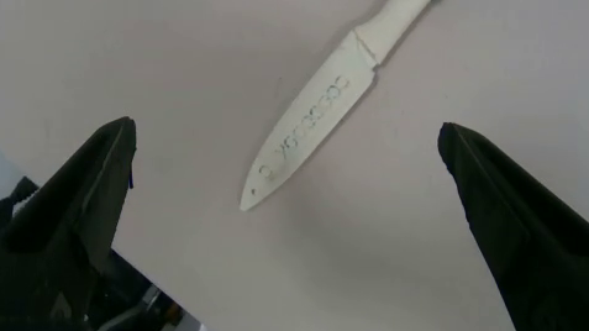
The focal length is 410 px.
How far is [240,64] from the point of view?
0.739ft

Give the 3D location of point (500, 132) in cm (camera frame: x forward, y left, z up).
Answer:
(22.0, -10.8, 1.8)

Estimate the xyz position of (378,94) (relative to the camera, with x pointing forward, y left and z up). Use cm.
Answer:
(22.2, -4.5, 3.9)

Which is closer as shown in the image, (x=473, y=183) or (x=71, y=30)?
(x=473, y=183)

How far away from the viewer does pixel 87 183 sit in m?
0.089

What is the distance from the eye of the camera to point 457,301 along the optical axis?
0.725 ft

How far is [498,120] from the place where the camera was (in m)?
0.220

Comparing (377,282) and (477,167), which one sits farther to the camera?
(377,282)

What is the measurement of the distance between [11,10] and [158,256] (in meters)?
0.179

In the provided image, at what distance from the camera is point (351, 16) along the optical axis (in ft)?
0.732

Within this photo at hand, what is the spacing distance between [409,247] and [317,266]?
49 millimetres

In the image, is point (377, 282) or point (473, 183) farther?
point (377, 282)

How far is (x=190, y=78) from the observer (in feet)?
0.743

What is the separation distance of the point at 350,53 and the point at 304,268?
11.9 cm

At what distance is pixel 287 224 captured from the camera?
0.225 meters

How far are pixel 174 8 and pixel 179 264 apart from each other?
0.149m

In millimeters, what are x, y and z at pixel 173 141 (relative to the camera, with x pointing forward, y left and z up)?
(227, 70, 14)

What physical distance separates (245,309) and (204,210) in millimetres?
59

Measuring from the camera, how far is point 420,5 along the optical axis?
0.212 metres

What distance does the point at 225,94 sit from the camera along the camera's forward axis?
22.6 centimetres

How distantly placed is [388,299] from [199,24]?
18.6 cm
